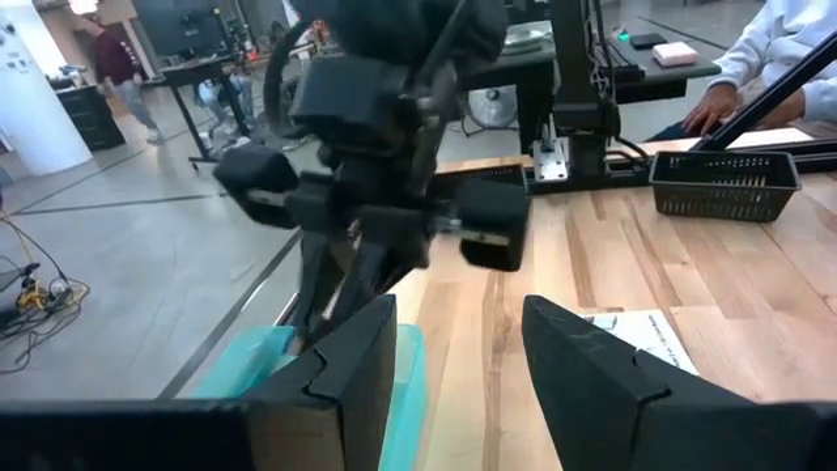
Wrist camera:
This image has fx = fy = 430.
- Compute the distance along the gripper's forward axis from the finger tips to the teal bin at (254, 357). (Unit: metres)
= 0.244
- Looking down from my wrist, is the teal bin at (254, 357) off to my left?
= yes
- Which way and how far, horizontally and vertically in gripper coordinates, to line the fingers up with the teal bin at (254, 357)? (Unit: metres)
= 0.172 left / 0.189 down
